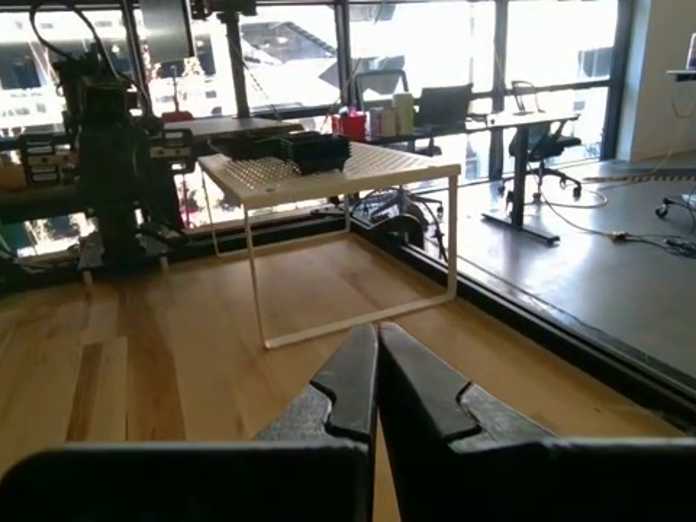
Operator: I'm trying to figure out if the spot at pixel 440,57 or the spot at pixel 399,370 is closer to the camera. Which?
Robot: spot at pixel 399,370
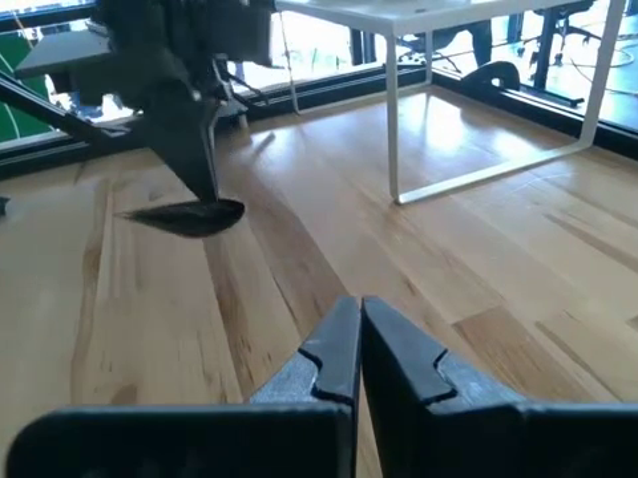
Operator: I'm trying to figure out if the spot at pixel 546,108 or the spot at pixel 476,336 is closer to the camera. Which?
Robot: spot at pixel 476,336
